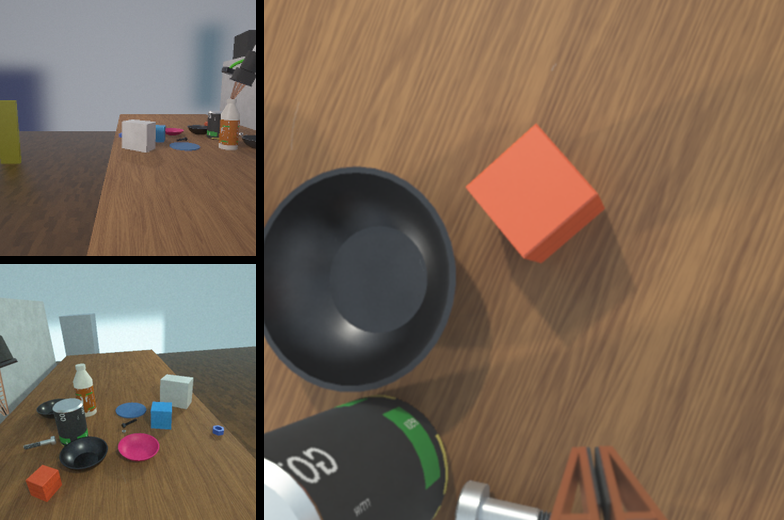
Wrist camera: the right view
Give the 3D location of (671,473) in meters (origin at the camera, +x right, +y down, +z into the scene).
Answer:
(0.068, 0.099, 0.249)

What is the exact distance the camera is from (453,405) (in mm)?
274

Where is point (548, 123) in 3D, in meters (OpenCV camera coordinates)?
(0.013, -0.069, 0.272)

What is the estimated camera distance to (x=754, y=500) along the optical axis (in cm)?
24.1

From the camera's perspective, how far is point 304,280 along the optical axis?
28.4 cm

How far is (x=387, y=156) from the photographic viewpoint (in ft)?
0.954

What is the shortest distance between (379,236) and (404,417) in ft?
0.309

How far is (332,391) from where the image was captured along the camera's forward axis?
290 millimetres

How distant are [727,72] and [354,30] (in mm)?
200

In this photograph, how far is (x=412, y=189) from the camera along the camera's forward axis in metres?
0.252

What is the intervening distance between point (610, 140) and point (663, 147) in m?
0.026

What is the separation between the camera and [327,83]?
30.1 centimetres

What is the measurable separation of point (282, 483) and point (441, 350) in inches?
4.45

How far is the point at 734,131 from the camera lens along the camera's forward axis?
0.826ft

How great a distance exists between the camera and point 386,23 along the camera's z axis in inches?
11.64

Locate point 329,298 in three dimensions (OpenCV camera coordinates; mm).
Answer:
(-104, 21, 288)
